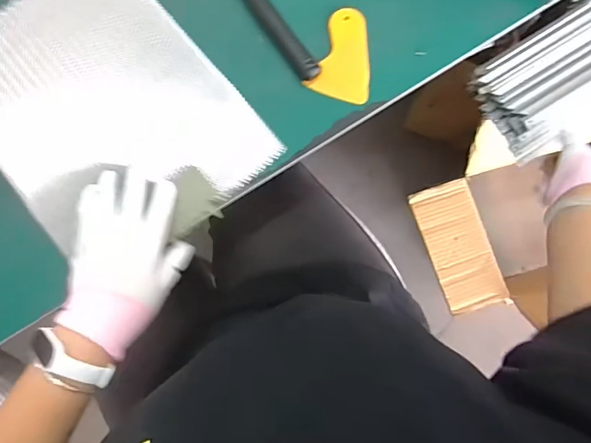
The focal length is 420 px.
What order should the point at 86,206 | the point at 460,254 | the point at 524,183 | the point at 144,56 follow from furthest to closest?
the point at 524,183 > the point at 460,254 > the point at 144,56 > the point at 86,206

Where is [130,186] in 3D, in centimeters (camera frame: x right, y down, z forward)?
(-17.3, -3.7, 41.2)

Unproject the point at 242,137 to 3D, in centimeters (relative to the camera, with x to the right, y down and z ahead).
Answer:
(-6.1, -9.5, 45.9)

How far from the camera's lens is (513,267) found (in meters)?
1.053

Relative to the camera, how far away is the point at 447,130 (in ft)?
3.515

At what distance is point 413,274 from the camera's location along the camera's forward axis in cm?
127.8

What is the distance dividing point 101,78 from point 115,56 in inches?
1.18

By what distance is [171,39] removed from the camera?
0.449 metres

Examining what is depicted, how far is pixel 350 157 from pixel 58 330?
1.000 m

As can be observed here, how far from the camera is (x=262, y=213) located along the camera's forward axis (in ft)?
1.937

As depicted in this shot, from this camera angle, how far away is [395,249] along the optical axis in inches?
49.68

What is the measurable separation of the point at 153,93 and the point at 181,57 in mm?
51

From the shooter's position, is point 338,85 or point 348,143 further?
point 348,143

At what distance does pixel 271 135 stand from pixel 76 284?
25.0 centimetres

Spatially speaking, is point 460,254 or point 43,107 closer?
point 43,107

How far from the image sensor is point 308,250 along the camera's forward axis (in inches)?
22.27

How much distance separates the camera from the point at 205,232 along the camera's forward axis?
0.695 meters

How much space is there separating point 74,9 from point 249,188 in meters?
0.286

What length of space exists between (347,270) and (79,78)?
397 millimetres

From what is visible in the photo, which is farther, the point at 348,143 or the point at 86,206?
the point at 348,143

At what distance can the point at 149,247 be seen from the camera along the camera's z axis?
39.1cm

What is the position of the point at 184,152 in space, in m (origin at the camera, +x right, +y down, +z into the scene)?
(-0.128, -0.079, 0.459)

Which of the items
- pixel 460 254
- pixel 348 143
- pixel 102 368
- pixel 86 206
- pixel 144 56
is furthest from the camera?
pixel 348 143
